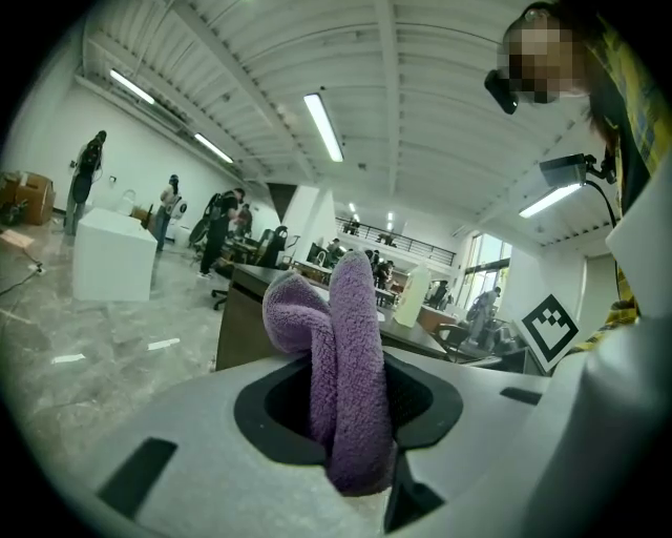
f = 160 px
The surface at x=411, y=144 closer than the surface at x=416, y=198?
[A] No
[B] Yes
B
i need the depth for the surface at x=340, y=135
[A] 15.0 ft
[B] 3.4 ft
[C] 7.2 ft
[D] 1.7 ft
C
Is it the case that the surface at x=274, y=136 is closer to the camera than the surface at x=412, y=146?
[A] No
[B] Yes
A
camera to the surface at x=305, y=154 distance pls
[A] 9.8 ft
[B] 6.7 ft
A
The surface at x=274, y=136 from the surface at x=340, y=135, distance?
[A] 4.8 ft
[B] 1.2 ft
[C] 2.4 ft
A
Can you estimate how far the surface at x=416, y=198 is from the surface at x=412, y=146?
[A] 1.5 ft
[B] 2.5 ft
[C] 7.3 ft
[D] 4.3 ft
D
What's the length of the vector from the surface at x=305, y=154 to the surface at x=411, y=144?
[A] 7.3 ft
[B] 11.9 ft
A
